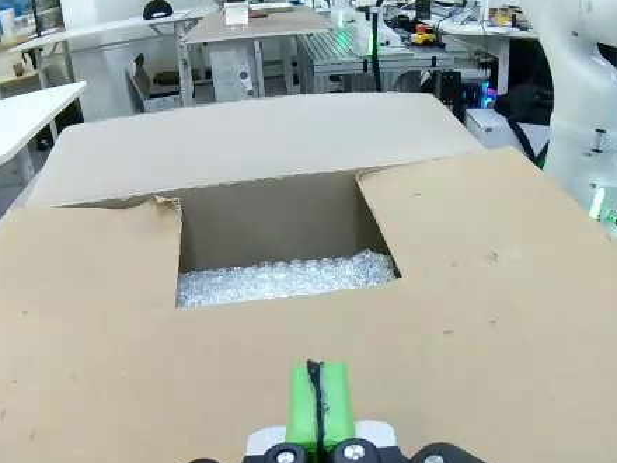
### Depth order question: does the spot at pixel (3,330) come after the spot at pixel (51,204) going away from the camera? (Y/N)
N

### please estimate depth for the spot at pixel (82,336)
Estimated at 18 centimetres.

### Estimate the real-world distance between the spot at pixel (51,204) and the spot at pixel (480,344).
Somewhere around 28 centimetres.

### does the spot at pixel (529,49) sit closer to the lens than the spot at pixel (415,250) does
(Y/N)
N

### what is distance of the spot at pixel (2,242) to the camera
It's roughly 27 centimetres from the lens.

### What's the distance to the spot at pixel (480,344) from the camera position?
Depth: 18 centimetres.

